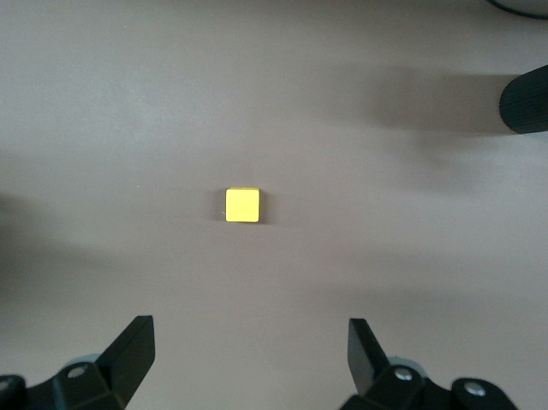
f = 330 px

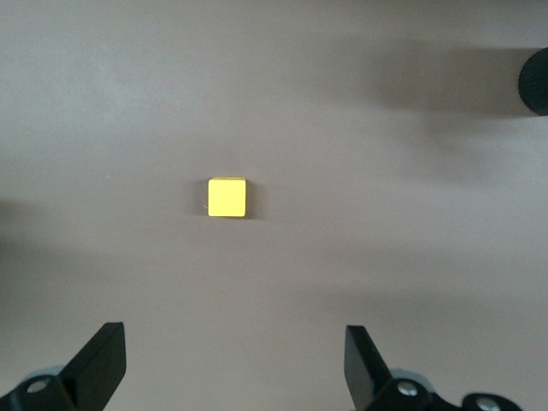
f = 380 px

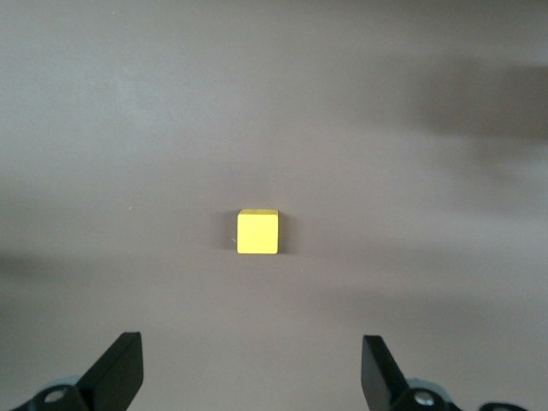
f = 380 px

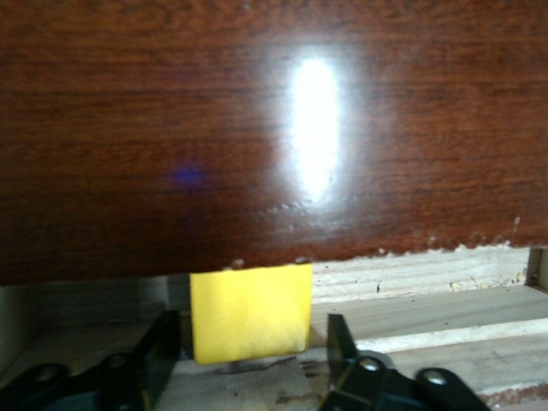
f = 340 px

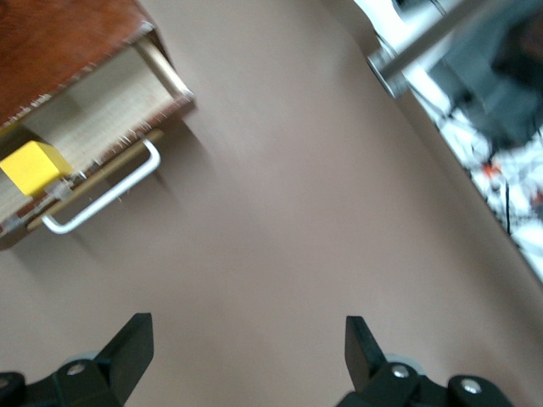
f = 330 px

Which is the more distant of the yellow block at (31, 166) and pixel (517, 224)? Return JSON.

{"answer": "pixel (517, 224)"}

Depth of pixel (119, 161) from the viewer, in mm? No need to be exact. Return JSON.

{"answer_mm": 425}

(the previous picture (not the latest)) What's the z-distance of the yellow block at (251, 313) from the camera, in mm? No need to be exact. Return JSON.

{"answer_mm": 140}

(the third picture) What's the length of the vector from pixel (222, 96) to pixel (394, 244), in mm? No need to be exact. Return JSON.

{"answer_mm": 299}

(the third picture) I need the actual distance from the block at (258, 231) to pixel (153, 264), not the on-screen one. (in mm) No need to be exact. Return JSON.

{"answer_mm": 169}

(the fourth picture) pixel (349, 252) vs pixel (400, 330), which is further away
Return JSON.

{"answer": "pixel (400, 330)"}

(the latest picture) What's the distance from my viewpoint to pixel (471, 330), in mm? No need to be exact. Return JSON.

{"answer_mm": 654}

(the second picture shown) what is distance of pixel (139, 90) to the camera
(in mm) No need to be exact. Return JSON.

{"answer_mm": 526}

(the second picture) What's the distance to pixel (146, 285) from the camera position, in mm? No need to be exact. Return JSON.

{"answer_mm": 564}

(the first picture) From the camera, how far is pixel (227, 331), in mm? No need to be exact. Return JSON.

{"answer_mm": 577}

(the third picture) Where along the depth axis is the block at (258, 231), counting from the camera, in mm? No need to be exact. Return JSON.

{"answer_mm": 454}

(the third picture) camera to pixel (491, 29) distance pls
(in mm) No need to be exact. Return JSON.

{"answer_mm": 462}

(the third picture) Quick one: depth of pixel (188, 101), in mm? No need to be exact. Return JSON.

{"answer_mm": 492}

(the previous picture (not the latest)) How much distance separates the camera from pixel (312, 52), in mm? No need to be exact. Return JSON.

{"answer_mm": 87}

